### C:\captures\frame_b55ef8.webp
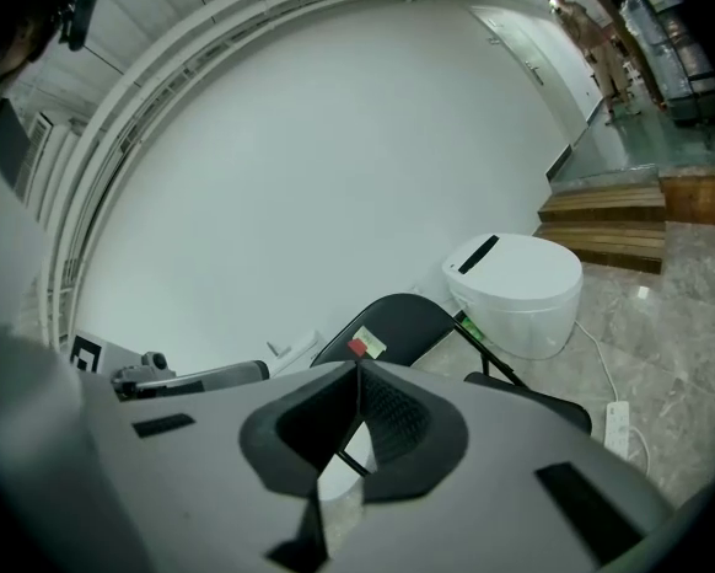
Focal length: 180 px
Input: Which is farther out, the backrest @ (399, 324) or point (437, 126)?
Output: point (437, 126)
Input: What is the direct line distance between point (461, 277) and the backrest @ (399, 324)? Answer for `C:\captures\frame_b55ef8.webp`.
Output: 53.4 cm
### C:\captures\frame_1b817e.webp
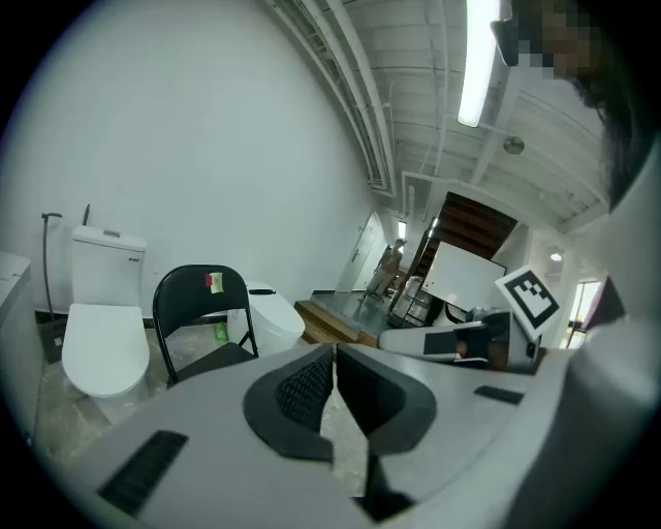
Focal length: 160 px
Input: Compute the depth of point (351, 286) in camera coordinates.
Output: 419.8 cm
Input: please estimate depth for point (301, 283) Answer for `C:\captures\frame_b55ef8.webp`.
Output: 107.9 cm
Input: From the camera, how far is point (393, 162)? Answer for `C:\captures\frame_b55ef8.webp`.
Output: 98.0 cm
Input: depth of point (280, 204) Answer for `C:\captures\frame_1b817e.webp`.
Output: 141.1 cm
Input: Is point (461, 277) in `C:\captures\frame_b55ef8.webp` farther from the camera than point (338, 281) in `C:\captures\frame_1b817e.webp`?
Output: no
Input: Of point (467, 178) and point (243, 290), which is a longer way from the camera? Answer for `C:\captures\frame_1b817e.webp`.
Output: point (467, 178)
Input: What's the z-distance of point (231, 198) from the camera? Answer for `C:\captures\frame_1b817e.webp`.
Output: 101.4 cm
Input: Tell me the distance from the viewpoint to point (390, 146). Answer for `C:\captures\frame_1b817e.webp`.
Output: 169.6 cm
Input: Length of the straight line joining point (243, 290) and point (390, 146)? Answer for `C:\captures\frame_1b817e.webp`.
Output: 233.1 cm
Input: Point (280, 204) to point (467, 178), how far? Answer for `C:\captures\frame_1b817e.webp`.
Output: 254.1 cm
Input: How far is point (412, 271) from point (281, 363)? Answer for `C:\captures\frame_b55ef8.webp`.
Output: 89.3 cm
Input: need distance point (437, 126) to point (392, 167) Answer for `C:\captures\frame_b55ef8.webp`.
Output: 49.5 cm
